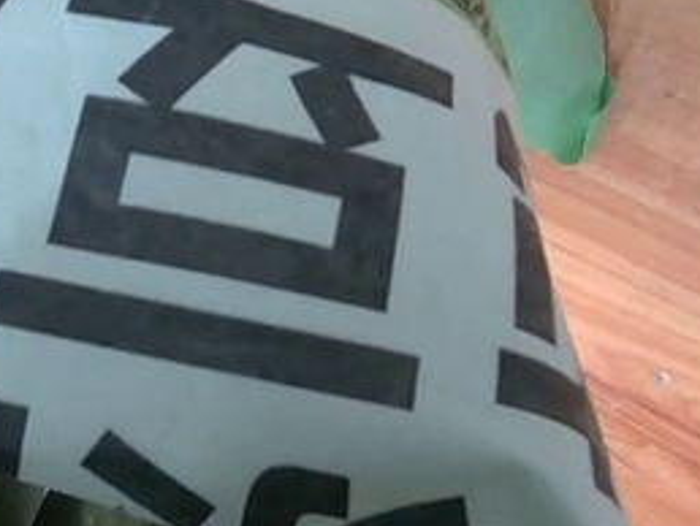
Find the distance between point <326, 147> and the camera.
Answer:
About 7.6 cm.
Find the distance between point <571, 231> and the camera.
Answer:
About 25.2 cm.
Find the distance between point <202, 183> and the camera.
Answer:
About 7.4 cm.
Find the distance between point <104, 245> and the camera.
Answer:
About 7.2 cm.
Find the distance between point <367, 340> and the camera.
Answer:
About 7.4 cm.
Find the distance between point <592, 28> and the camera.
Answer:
About 22.1 cm.
